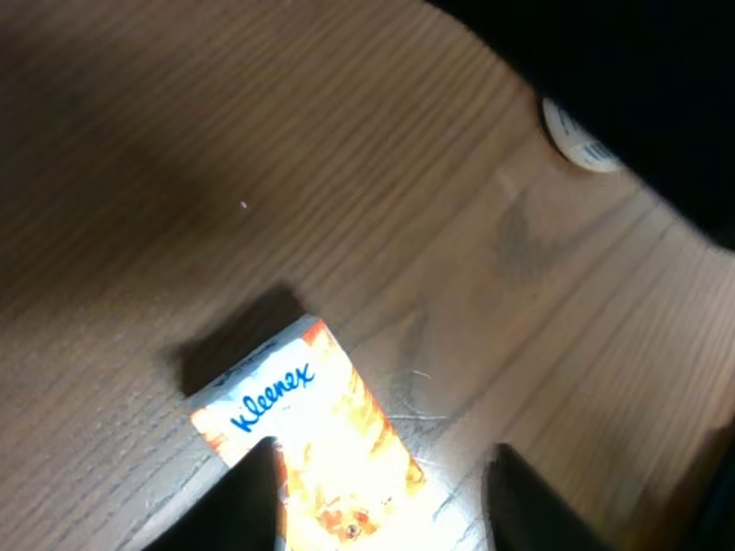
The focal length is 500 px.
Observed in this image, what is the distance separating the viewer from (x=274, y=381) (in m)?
0.161

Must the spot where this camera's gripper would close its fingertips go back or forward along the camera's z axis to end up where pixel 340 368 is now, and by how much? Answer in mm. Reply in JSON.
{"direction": "forward", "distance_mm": 75}

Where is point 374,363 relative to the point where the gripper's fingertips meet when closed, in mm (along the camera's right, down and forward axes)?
(-1, 1, 103)

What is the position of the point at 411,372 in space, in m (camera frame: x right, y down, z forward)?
(0.018, 0.040, 0.205)

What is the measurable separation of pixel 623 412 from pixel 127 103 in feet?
0.853

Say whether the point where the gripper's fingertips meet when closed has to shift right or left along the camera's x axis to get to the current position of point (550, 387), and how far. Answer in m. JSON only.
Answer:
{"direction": "right", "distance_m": 0.083}

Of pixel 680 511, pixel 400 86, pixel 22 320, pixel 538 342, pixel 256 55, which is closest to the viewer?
pixel 22 320

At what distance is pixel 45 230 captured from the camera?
158mm

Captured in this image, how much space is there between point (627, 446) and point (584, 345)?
63mm

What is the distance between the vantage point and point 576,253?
0.236 m

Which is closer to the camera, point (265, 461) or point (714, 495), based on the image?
point (265, 461)

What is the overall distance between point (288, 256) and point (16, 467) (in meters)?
0.106

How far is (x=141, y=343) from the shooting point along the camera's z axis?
6.61 inches

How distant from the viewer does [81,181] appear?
0.529 feet

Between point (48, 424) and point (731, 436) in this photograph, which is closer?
point (48, 424)

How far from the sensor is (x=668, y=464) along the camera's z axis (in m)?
0.262

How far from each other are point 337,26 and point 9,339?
0.506ft

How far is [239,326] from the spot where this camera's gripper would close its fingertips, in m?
0.099

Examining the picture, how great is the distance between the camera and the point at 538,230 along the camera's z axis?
0.227 m

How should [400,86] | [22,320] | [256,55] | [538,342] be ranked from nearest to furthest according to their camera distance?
[22,320] < [256,55] < [400,86] < [538,342]

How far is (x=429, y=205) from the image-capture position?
207 millimetres

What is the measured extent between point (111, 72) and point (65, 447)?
0.120m

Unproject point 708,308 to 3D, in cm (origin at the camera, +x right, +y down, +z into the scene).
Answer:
(19.5, 1.9, 27.3)

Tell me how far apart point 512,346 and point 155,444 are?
5.85 inches

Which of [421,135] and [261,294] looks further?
[421,135]

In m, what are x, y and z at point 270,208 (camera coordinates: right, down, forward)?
(-0.035, -0.024, 0.183)

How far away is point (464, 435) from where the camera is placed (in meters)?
0.214
